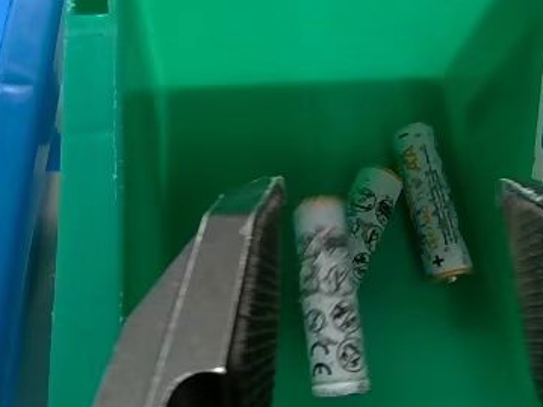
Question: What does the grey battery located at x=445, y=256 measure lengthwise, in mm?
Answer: About 53 mm.

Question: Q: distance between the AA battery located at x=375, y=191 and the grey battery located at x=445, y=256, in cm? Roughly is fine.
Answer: My estimate is 3 cm.

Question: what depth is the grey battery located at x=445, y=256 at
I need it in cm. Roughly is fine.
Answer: 19 cm, roughly.

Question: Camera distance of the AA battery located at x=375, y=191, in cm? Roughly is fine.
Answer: I'd say 19 cm.

